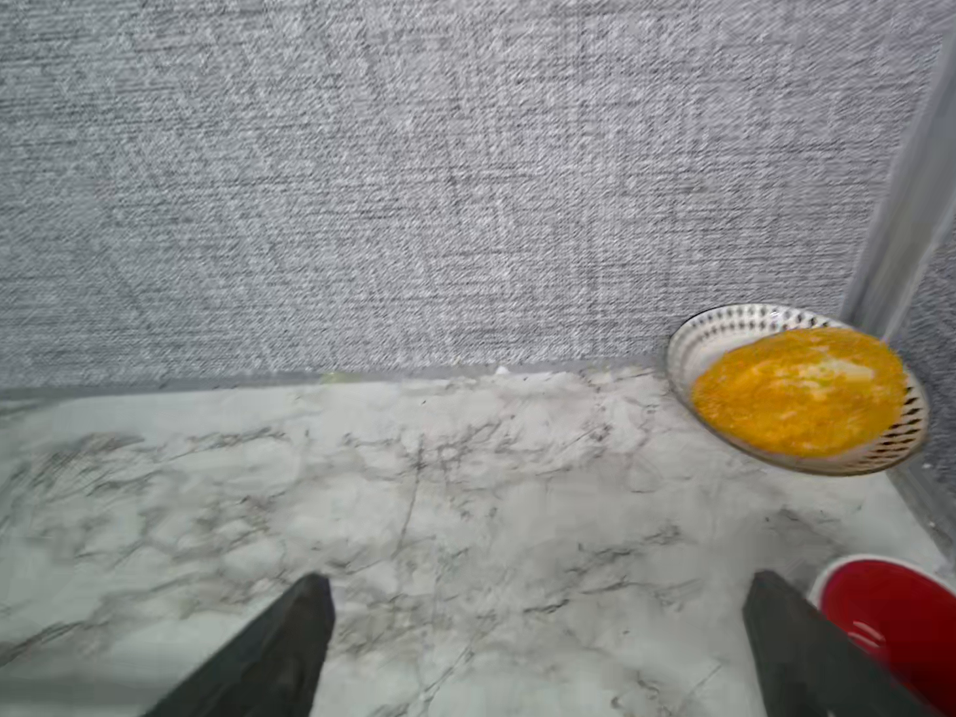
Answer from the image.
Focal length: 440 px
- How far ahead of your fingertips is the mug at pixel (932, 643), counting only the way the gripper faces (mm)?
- 75 mm.
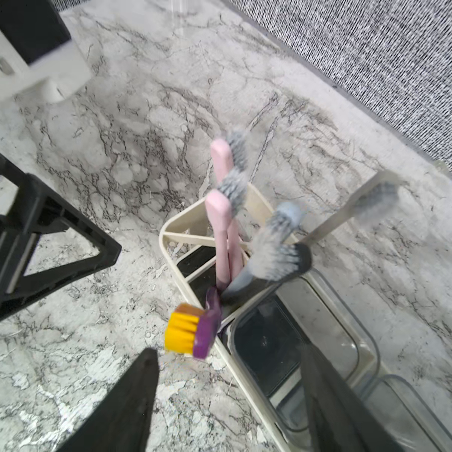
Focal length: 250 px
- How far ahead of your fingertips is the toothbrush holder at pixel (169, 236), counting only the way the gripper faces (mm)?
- 87 mm.
